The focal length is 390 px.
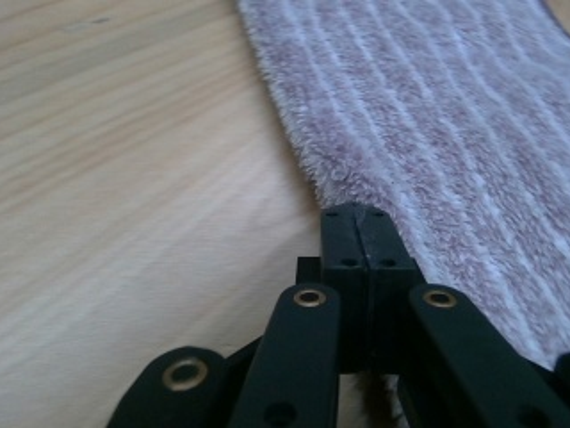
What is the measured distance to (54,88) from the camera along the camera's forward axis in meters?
0.138

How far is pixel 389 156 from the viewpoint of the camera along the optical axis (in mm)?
121

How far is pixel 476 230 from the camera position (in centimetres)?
10.7

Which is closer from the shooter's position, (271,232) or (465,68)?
(271,232)

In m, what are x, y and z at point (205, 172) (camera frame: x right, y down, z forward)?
(-0.025, -0.013, 0.126)

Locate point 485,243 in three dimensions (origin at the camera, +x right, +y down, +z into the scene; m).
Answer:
(0.056, 0.008, 0.105)

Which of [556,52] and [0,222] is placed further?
[556,52]

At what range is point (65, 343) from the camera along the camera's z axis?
0.100 metres

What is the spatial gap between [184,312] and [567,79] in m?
0.179

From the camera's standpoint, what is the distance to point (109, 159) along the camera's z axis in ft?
0.411

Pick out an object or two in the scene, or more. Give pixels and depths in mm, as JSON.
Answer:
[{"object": "striped purple towel", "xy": [506, 161], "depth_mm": 129}]

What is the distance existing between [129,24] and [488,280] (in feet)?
0.518

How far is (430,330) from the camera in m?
0.061

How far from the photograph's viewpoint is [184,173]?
0.409 feet

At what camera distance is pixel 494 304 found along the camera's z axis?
0.094 metres

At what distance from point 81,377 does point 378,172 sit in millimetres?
95

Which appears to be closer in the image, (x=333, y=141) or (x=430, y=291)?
(x=430, y=291)

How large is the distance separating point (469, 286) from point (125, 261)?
0.093m
